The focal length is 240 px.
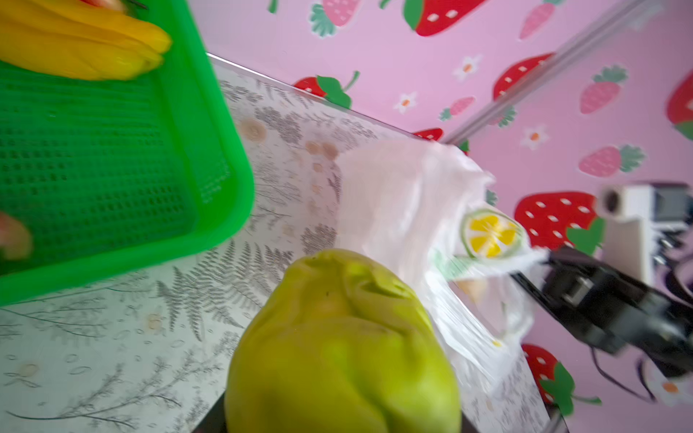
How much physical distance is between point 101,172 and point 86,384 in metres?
0.18

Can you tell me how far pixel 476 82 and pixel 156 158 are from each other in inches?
27.88

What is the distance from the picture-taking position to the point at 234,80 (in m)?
0.40

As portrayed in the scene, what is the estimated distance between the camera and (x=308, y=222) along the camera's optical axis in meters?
0.38

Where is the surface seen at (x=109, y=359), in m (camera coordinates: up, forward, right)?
(-0.115, 0.195, -0.204)

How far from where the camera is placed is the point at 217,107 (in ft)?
0.81

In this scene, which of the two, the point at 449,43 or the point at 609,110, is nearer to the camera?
the point at 449,43

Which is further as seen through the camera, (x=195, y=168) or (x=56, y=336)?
(x=195, y=168)

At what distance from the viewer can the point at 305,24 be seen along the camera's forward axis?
419mm

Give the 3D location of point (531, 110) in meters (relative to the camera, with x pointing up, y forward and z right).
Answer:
(0.260, 0.679, 0.488)

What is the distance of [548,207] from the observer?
2.089ft

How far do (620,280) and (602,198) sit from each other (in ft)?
0.24

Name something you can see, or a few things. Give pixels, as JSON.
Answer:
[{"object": "green pear-like fruit", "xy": [344, 338]}]

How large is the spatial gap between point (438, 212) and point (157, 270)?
285mm

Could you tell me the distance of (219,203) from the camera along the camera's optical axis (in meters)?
0.25

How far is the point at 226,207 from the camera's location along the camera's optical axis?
0.764ft

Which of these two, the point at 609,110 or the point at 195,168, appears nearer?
the point at 195,168

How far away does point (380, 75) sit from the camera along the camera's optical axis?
54.6 centimetres
